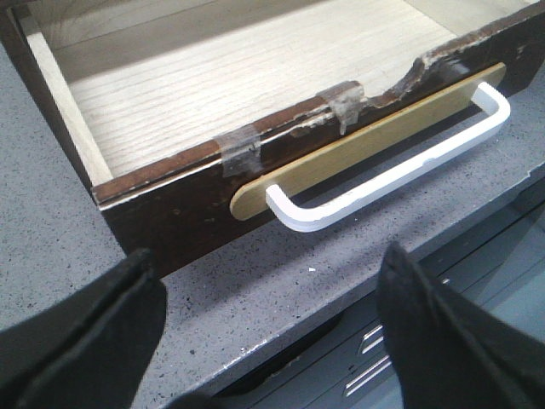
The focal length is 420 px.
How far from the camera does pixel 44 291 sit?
0.345m

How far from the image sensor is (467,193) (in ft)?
1.287

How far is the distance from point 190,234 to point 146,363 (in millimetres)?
114

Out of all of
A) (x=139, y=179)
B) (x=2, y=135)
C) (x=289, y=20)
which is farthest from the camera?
(x=2, y=135)

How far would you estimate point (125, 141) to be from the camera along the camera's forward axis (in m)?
0.283

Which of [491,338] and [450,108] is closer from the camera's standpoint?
[491,338]

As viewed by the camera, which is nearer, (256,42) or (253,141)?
(253,141)

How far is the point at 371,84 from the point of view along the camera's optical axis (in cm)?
31.2

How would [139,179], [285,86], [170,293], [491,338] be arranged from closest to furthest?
1. [491,338]
2. [139,179]
3. [285,86]
4. [170,293]

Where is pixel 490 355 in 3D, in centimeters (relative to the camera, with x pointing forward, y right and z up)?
(6.9, 3.5, -2.8)

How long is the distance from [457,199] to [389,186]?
201 millimetres

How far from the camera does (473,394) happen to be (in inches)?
2.83

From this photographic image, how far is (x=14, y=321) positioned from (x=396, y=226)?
0.324 m

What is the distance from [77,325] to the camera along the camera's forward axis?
0.240ft

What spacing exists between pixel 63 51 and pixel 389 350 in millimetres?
343

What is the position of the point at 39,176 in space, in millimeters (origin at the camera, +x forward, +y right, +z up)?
(426, -236, 9)

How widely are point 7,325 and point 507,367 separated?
0.367 meters

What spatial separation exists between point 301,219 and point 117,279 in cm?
12.5

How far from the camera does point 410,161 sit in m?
0.225

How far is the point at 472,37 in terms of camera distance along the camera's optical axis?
23.1 centimetres

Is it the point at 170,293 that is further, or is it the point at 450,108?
the point at 170,293

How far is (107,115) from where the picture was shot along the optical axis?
29.8 cm

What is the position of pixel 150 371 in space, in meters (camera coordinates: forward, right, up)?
(0.305, -0.089, -0.134)
